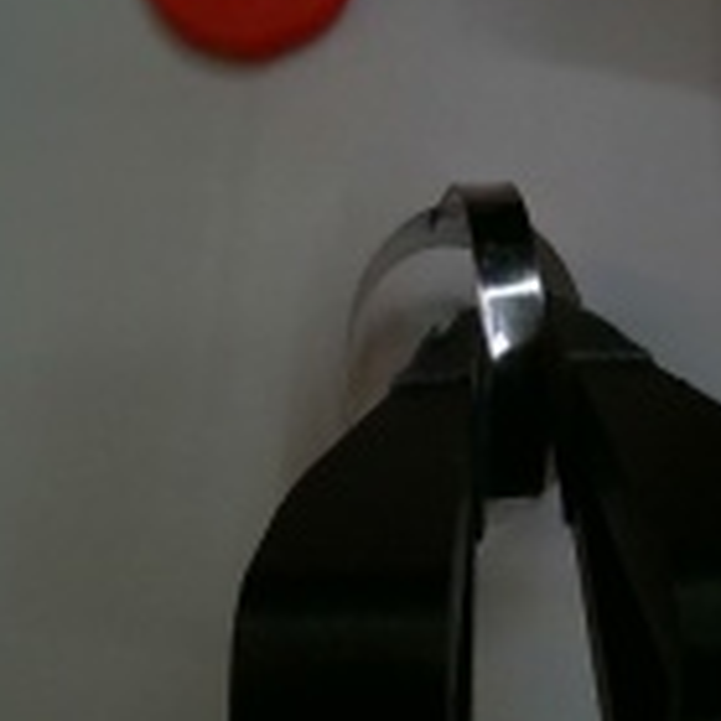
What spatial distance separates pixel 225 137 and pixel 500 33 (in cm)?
9.6

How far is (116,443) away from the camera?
0.856ft

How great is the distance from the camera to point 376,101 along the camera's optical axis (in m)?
0.27

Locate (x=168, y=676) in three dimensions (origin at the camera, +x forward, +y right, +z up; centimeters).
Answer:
(25.2, -5.5, -6.8)

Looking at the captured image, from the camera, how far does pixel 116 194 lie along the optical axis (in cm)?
27.0

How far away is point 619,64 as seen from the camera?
0.873 ft

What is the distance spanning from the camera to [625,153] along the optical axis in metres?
0.26

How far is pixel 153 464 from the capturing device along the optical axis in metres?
0.26

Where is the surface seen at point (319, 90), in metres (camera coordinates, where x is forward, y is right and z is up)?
(0.271, -0.014, 0.068)

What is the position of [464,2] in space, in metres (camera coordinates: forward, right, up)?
(0.272, 0.036, 0.093)

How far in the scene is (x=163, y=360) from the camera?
10.36 inches

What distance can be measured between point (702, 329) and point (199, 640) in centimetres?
17.1

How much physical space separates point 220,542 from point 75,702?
0.169 feet

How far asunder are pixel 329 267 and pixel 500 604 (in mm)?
95

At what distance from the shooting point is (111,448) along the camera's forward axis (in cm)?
26.1

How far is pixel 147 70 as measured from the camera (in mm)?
275

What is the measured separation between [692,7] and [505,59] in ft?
0.23
